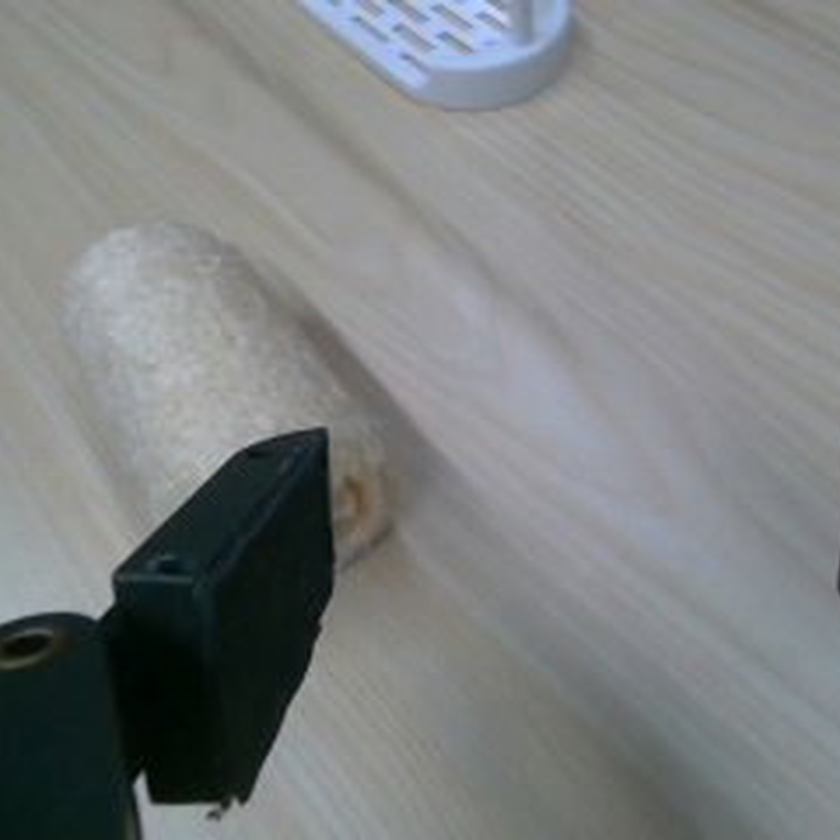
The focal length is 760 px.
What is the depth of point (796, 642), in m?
0.166
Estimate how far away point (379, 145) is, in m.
0.252
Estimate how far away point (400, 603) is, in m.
0.174
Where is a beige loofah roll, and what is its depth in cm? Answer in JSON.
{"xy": [208, 372], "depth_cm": 15.0}
